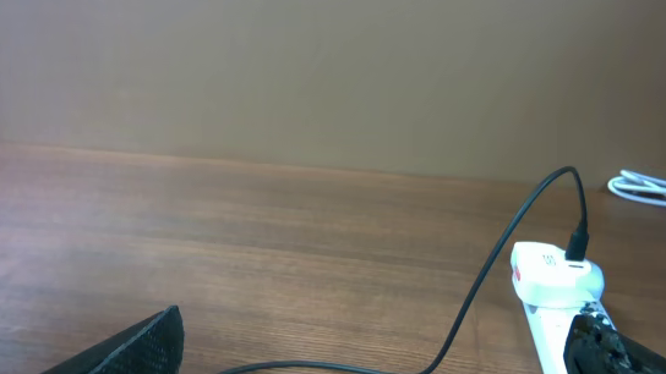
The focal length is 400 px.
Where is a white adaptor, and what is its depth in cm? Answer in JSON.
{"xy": [557, 284], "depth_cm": 32.4}
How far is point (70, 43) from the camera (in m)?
0.595
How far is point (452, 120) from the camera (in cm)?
59.6
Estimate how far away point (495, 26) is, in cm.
53.3
